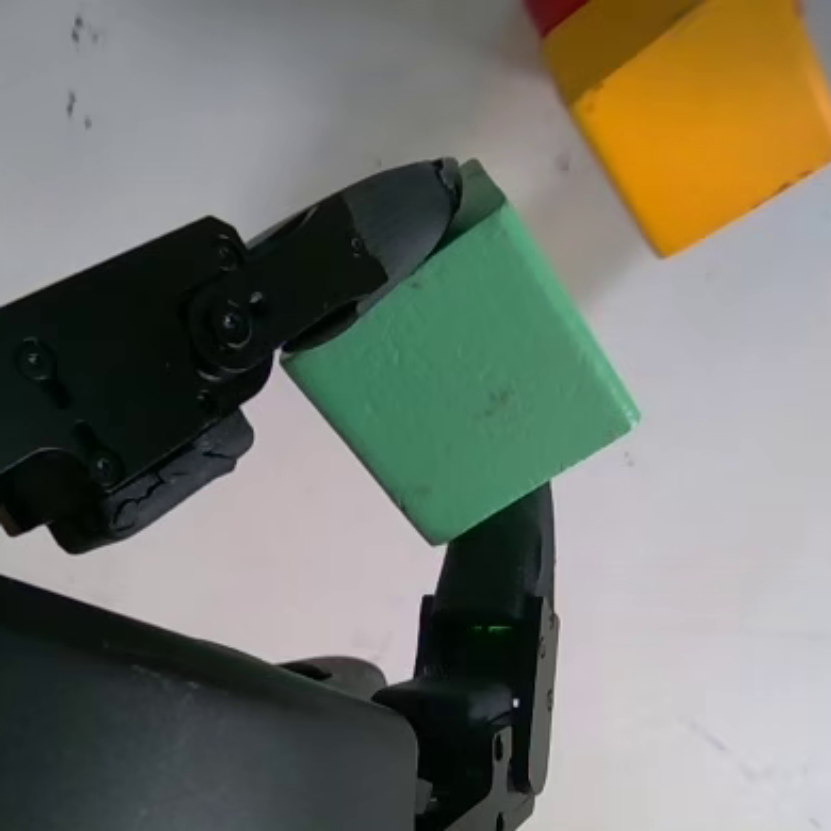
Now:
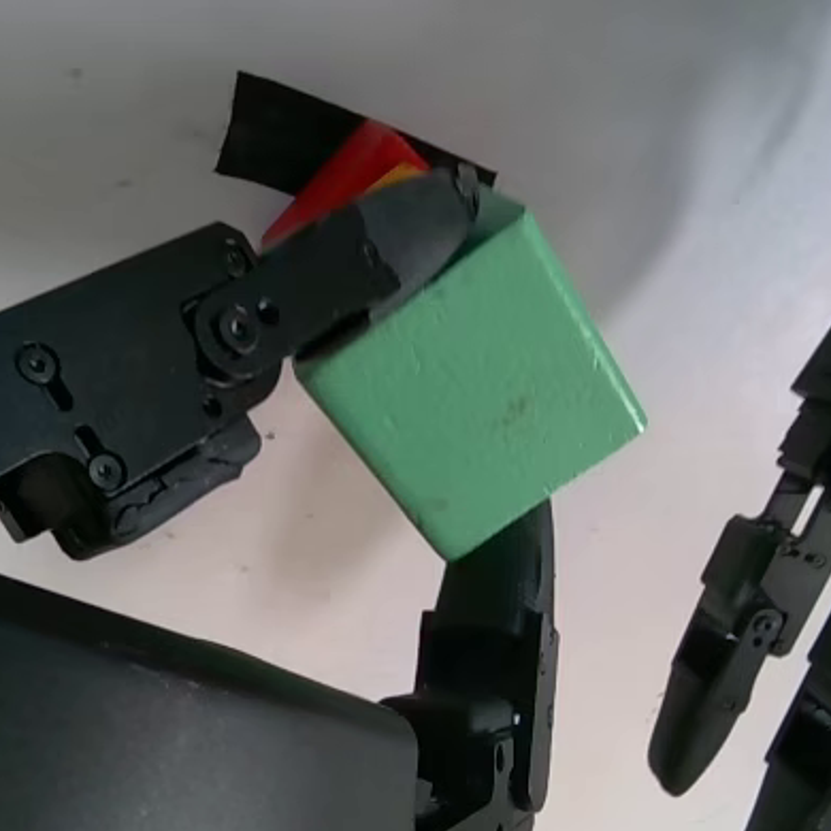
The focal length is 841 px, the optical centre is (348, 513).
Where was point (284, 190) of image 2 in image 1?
out of view
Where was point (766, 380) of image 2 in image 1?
out of view
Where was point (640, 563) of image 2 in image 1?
out of view
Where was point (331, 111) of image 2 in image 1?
out of view
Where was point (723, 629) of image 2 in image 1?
out of view
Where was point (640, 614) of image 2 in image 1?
out of view
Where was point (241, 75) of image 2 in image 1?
out of view
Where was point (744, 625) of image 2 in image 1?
out of view
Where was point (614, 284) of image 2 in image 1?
out of view
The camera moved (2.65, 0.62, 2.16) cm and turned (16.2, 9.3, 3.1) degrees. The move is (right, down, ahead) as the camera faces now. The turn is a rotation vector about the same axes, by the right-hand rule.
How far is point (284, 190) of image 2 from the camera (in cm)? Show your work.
Match in image 1: out of view, so can't triangulate
Estimated depth: about 26.3 cm
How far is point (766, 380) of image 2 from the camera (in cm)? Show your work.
Match in image 1: out of view, so can't triangulate
Estimated depth: about 31.7 cm
